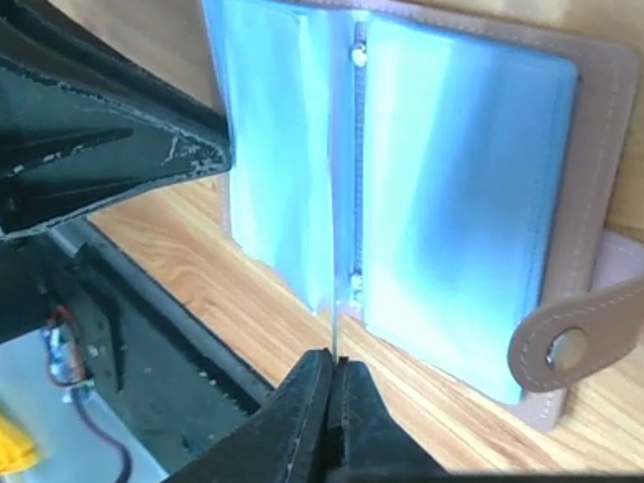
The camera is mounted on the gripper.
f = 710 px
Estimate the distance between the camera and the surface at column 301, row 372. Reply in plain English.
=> The distance from the camera to the surface at column 301, row 372 is 133 mm.
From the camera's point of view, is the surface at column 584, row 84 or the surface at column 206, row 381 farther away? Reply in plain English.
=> Of the surface at column 206, row 381 and the surface at column 584, row 84, the one with the larger depth is the surface at column 206, row 381.
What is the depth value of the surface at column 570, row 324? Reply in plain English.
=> In camera coordinates, the surface at column 570, row 324 has a depth of 135 mm.
